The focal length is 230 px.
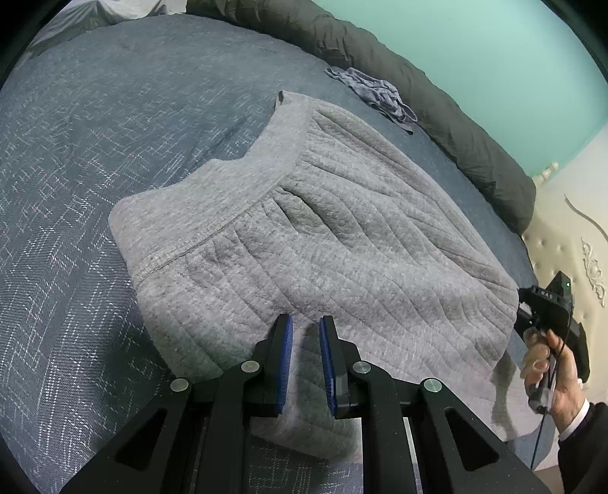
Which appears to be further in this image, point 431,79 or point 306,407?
point 431,79

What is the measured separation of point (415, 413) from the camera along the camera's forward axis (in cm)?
6.1

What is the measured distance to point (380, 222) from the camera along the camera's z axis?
0.579ft

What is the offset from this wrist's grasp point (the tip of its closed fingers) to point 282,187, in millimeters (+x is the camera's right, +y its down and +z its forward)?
(-14, -79, 15)

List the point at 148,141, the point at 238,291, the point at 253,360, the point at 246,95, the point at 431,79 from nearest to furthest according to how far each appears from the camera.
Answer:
the point at 253,360, the point at 238,291, the point at 148,141, the point at 246,95, the point at 431,79

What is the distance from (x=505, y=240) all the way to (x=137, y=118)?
3.596 ft

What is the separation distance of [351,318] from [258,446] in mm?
87

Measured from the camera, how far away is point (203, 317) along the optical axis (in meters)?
0.092

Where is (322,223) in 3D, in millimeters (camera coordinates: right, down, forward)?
(11, -21, 150)

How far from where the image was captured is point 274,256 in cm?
12.2

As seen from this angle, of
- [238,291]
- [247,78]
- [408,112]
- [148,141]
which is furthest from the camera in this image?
[408,112]

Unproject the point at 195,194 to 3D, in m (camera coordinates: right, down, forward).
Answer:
(-0.060, -0.034, 0.116)

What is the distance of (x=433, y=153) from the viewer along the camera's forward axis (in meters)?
0.578

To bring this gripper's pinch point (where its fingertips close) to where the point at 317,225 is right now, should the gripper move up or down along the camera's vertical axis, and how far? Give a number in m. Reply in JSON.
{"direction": "up", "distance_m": 0.054}

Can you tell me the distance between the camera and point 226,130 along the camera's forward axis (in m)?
0.173

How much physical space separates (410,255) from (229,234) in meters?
0.146

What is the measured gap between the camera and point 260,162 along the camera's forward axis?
151 millimetres

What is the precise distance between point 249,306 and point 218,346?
2.4 cm

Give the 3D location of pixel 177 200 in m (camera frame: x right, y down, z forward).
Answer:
(-0.068, -0.030, 0.110)

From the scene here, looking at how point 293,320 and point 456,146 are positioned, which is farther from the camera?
point 456,146

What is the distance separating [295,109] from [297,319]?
218 millimetres

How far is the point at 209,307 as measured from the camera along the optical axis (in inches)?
3.78

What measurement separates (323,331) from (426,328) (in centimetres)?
10.4

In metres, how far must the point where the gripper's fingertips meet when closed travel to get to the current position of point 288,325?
0.030

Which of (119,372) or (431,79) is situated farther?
(431,79)

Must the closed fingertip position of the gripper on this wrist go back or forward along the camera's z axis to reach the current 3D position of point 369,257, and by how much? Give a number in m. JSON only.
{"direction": "forward", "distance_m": 0.025}

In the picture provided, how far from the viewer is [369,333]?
13.2cm
